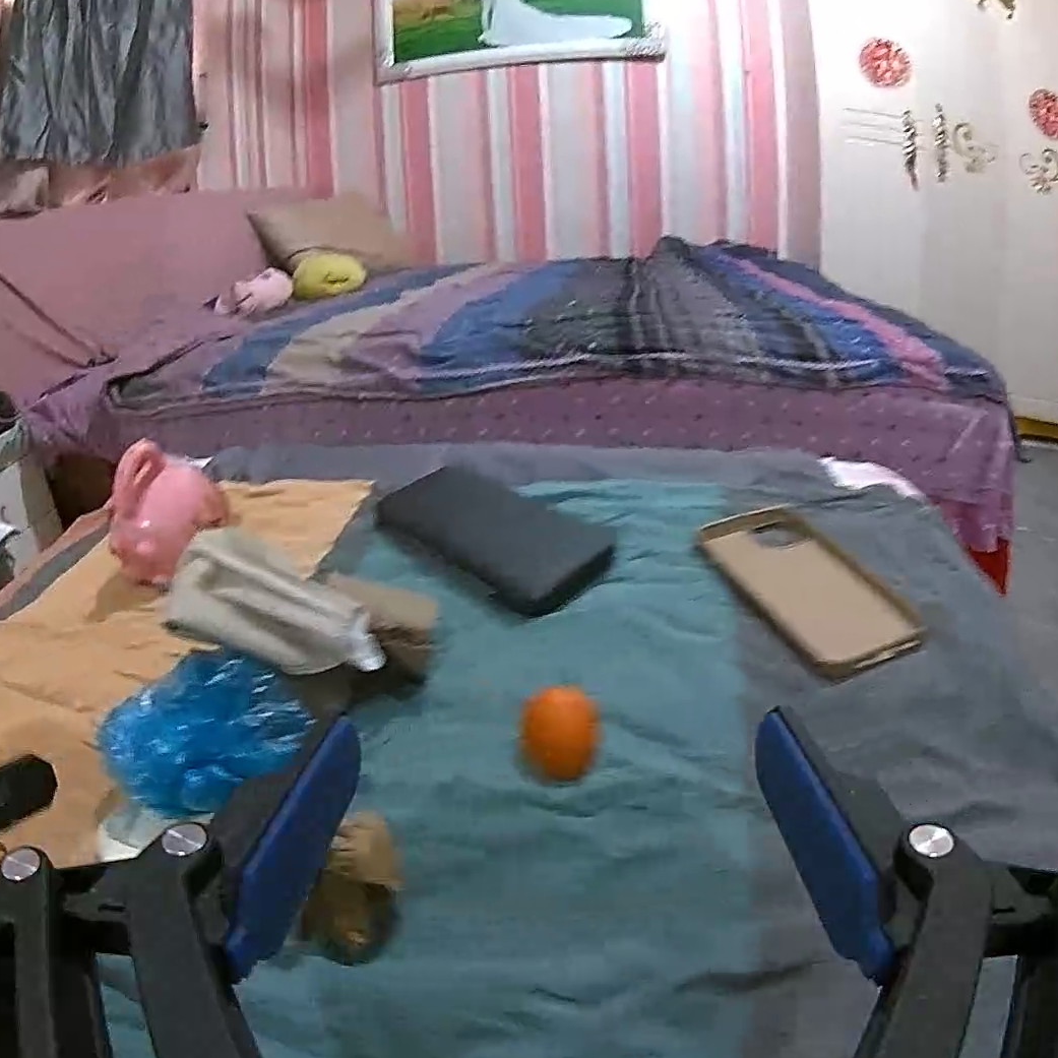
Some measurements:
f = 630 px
If the arm was aimed at the orange fruit at (560, 733) but stopped at the pink piggy bank, on which side of its target did it miss, left or right? Answer in JSON. Answer: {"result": "left"}
If the pink piggy bank and the orange fruit at (560, 733) were towed in a line straight toward the camera, would the pink piggy bank be in front? Answer in JSON. Answer: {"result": "no"}
If the tan phone case at (810, 587) were pushed to the right in the image, would it end up nearer the photo's centre? Answer in JSON. Answer: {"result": "no"}
If a person looks straight into the lens, is the crumpled blue plastic wrapper on their left side relative to the orange fruit at (560, 733)? Answer in JSON. Answer: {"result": "no"}
